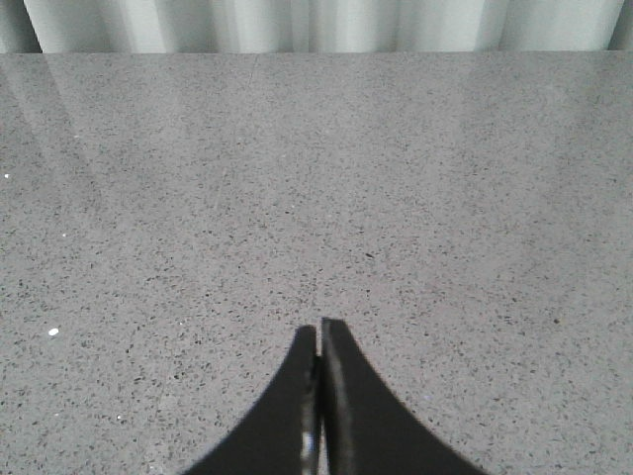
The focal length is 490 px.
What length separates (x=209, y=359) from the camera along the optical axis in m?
0.291

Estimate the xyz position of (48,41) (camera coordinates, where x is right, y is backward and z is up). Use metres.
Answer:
(-0.338, -0.628, 0.236)

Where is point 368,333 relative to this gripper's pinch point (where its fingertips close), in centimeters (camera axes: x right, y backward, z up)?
(3.1, -18.7, -3.5)

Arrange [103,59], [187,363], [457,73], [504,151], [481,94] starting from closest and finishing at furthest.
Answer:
1. [187,363]
2. [504,151]
3. [481,94]
4. [457,73]
5. [103,59]

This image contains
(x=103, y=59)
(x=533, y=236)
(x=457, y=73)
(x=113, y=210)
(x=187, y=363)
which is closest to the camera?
(x=187, y=363)

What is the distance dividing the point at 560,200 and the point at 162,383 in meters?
0.329

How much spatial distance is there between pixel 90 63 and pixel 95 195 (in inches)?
10.86

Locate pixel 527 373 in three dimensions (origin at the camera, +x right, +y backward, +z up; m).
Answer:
(0.123, -0.283, -0.085)

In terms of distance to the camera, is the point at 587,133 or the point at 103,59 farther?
the point at 103,59

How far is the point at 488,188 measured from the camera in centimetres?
41.2

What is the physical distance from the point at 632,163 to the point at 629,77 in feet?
0.617

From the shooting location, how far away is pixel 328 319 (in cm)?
31.1

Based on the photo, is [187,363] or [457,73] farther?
[457,73]

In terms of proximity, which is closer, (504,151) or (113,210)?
(113,210)

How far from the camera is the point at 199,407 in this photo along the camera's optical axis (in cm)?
26.9

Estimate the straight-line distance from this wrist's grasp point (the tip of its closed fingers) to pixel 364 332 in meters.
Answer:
0.193

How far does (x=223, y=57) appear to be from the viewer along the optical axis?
2.018ft

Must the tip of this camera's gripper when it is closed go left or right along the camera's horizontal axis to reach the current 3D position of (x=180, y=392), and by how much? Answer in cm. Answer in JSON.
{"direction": "left", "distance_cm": 7.8}

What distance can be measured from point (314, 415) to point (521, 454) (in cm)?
21.8

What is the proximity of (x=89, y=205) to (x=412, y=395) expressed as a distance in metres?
0.292

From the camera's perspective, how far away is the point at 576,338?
0.300 meters

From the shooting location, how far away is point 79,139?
47.6cm

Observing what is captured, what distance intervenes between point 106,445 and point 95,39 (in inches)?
22.21

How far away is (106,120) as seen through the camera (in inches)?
19.73

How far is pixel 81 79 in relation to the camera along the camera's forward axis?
57.1 cm

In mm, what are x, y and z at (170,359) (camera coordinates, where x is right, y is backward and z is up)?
(-85, -292, -80)

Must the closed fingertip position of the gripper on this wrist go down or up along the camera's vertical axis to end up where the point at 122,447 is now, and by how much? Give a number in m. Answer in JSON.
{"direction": "down", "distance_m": 0.082}
